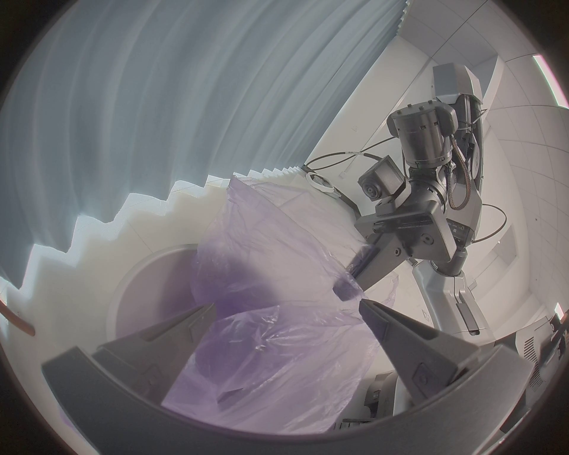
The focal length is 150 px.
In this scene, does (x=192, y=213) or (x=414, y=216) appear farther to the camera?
(x=192, y=213)

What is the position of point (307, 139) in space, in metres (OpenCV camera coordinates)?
(0.241, -0.916, 1.453)

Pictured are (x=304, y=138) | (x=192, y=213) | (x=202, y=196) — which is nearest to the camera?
(x=192, y=213)

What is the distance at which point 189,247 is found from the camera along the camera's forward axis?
7.71 inches

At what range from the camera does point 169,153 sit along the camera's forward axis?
37.7 centimetres

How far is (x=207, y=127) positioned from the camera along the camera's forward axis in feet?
1.542

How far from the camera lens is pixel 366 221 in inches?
5.84

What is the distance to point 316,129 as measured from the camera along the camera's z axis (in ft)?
4.788

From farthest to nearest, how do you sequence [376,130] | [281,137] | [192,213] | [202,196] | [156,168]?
[376,130] → [281,137] → [202,196] → [192,213] → [156,168]

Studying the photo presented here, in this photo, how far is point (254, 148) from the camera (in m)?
0.837

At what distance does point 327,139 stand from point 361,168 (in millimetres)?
625

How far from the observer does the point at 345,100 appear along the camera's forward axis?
1477 mm

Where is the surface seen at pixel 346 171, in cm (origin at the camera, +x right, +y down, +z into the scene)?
(87.9, -79.7, 200.4)

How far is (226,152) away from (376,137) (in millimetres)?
2036

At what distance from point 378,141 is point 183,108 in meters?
2.274

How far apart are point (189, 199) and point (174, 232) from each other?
199 mm

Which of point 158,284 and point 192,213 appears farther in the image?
point 192,213

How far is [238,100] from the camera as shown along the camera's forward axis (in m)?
0.455

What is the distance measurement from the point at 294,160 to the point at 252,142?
0.932 m

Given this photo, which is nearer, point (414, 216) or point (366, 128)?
point (414, 216)

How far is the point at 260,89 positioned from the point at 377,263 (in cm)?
75.0

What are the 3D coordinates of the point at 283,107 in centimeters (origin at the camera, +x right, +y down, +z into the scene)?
(-0.3, -68.6, 73.7)

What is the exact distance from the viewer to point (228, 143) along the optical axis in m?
0.633
